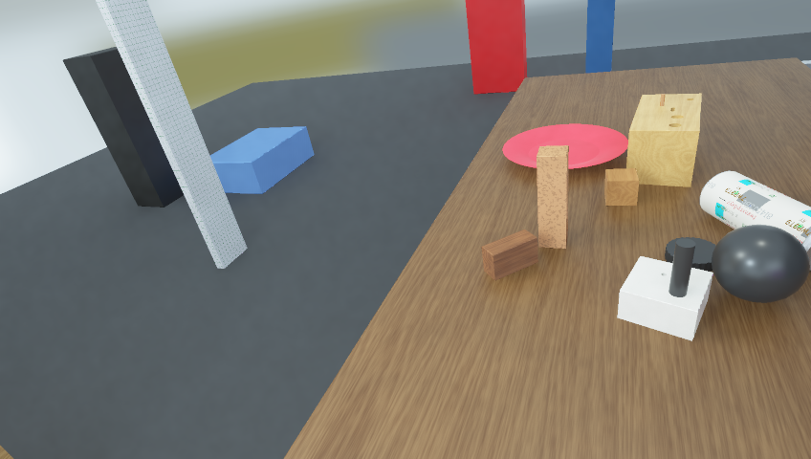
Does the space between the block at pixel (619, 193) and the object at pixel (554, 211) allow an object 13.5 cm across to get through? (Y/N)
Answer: N
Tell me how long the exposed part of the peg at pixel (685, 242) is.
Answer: 5.1 cm
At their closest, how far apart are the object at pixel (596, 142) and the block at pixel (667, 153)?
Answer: 0.8 cm
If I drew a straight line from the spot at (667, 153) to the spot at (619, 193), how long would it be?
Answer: 8.6 cm
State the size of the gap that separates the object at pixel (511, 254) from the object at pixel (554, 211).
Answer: 1.9 cm
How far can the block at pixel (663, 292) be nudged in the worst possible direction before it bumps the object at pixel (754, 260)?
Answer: 0.4 cm
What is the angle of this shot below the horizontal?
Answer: 30°
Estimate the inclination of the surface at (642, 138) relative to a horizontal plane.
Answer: 90°
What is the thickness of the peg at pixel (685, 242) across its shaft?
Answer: 1.4 cm
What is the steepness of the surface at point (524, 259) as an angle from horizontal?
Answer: 90°
